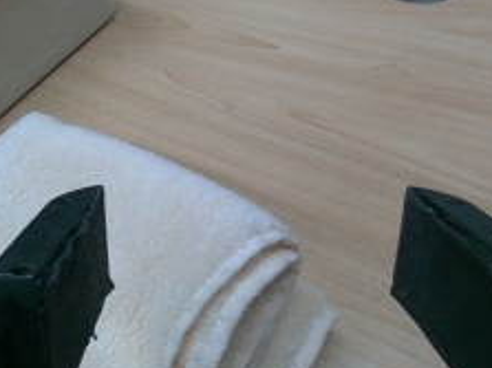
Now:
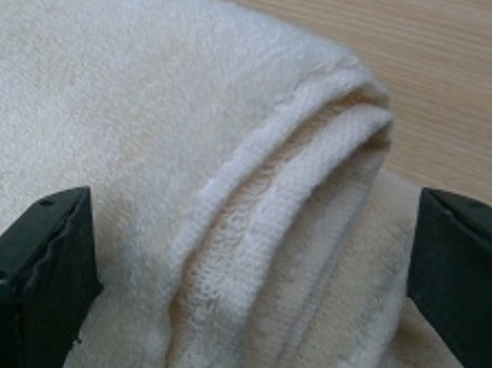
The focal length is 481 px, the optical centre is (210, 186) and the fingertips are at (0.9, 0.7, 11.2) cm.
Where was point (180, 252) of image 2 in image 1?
[182, 329]
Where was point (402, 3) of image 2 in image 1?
[322, 160]
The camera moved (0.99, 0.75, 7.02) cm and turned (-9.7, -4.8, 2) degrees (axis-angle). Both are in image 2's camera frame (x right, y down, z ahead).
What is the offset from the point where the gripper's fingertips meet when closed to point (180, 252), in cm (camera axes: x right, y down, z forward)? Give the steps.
Match in image 1: (182, 329)
Lens distortion: small
Corrected for the turn = (182, 329) rotated by (9.7, 4.8, -2) degrees = (226, 244)
Shift in x = 226 - 180 = 46 px
Pixels from centre = 226 - 210 = 16 px
Depth = (focal length * move right - pixels from centre * move ahead) / shift = (481 * 0.99 - 16 * 7.02) / 46 = (476.19 - 112.32) / 46 = 363.87 / 46 = 7.9 cm
Right of the camera = (x - centre x) * depth / focal length = (180 - 210) * 7.9 / 481 = -0.5 cm
Down from the camera = (y - centre y) * depth / focal length = (252 - 186) * 7.9 / 481 = 1.1 cm
Offset = (right, down, depth) - fingertips = (-0.5, 1.1, 7.9) - (0.9, 0.7, 11.2) = (-1.4, 0.4, -3.3) cm
Between the fingers? maybe
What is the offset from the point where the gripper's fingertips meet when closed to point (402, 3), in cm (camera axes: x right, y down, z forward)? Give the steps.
Match in image 1: (322, 160)
Lens distortion: small
Corrected for the turn = (322, 160) rotated by (9.7, 4.8, -2) degrees = (366, 70)
Shift in y = 70 - 3 = 67 px
Pixels from centre = 70 - 186 = -116 px
Depth = (focal length * move down - pixels from centre * move ahead) / shift = (481 * 0.75 - (-116) * 7.02) / 67 = (360.75 - (-814.32)) / 67 = 1175.07 / 67 = 17.5 cm
Right of the camera = (x - centre x) * depth / focal length = (402 - 210) * 17.5 / 481 = 7.0 cm
Down from the camera = (y - centre y) * depth / focal length = (3 - 186) * 17.5 / 481 = -6.7 cm
Offset = (right, down, depth) - fingertips = (7.0, -6.7, 17.5) - (0.9, 0.7, 11.2) = (6.1, -7.4, 6.3) cm
Between the fingers? no
